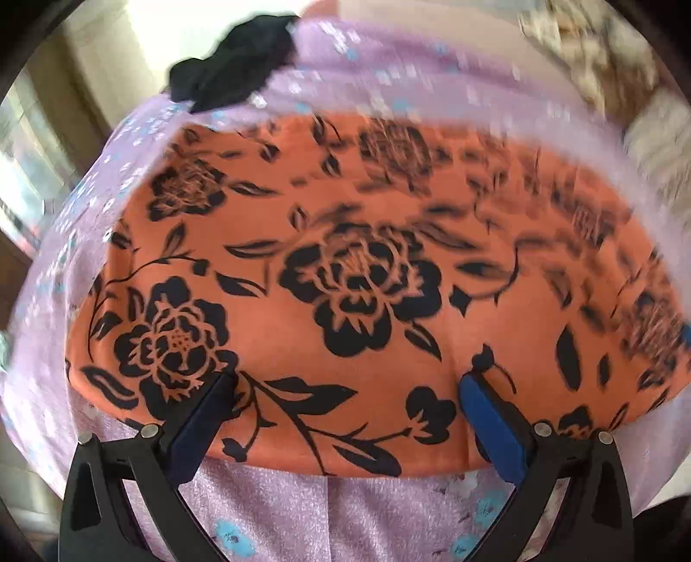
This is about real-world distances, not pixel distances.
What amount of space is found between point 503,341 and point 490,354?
0.011 metres

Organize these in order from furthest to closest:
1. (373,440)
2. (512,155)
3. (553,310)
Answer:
1. (512,155)
2. (553,310)
3. (373,440)

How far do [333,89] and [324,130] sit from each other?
20.2 centimetres

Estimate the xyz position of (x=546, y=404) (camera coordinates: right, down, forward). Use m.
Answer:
(0.105, 0.056, 0.099)

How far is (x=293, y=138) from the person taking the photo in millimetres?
206

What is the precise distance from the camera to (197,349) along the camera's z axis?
0.387 feet

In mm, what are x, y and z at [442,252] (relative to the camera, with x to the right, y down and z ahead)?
(56, -25, 143)

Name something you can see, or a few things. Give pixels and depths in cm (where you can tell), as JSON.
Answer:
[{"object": "sheet", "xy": [281, 509], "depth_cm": 9.8}, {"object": "crumpled black garment", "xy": [233, 65]}]

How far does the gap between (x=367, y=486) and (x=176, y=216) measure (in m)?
0.207

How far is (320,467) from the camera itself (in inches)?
3.74

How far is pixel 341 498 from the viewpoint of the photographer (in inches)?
3.97

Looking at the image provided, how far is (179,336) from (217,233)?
69 mm

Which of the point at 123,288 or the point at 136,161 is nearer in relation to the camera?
the point at 123,288

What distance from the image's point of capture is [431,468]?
0.094m

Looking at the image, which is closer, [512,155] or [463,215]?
[463,215]

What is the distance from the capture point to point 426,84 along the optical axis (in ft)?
1.069

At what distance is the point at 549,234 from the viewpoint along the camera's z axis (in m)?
0.148

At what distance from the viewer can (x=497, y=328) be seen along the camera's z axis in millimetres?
122
